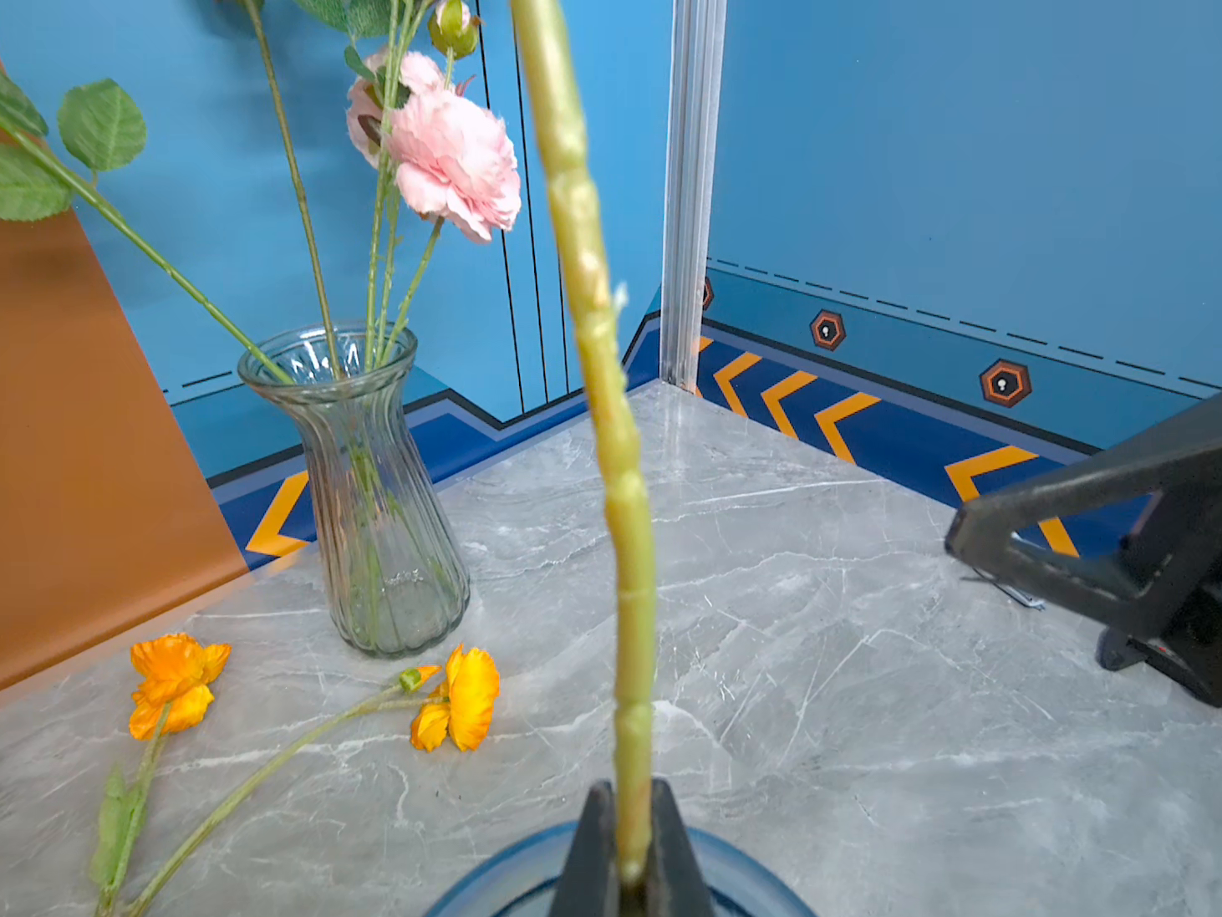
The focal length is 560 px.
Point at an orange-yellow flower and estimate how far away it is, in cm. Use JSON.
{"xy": [175, 666], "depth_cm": 35.9}
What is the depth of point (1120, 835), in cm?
33.5
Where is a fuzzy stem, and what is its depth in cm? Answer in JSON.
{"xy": [330, 336], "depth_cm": 37.4}
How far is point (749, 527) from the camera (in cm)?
55.8
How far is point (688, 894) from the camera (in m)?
0.069
